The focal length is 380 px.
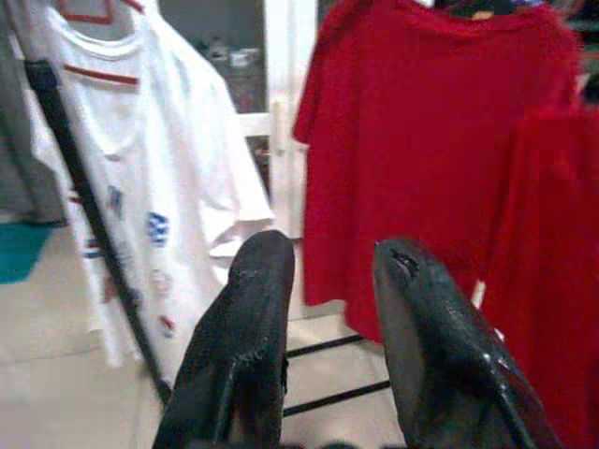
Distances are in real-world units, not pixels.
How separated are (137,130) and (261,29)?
550 mm

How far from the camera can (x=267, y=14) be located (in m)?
0.815

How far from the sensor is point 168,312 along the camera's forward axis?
1.855 ft

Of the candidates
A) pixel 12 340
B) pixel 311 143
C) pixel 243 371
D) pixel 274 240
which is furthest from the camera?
pixel 12 340

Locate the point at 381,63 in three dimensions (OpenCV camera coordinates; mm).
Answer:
(109, -225, 520)

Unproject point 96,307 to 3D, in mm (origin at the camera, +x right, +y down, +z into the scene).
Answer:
(-341, 134, 627)

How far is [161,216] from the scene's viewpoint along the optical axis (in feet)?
1.603

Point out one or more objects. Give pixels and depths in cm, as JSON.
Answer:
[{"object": "white T-shirt", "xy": [140, 187], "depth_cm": 48.0}]

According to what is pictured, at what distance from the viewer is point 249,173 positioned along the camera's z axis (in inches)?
16.06

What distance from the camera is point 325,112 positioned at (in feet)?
1.962

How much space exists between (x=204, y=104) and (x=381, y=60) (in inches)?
10.63

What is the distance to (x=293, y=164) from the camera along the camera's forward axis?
3.493ft

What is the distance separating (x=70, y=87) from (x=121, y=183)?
0.125 meters

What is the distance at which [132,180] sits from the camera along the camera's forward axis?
480 mm

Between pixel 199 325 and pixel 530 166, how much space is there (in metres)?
0.508

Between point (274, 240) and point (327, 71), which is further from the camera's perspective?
point (327, 71)

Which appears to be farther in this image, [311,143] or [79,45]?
[311,143]

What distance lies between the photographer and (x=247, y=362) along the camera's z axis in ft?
0.193
